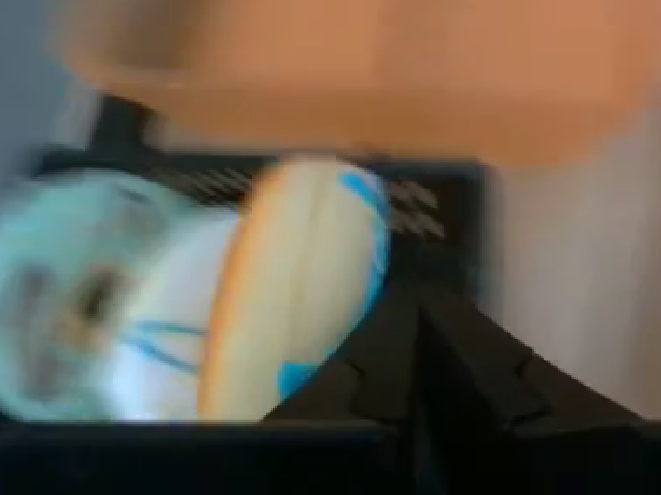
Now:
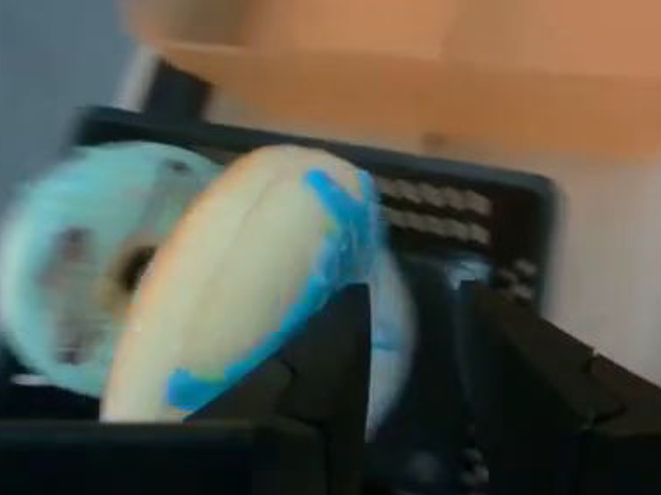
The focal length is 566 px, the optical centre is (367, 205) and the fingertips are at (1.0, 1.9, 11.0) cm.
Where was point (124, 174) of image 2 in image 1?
[75, 207]
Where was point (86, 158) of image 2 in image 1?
[35, 196]
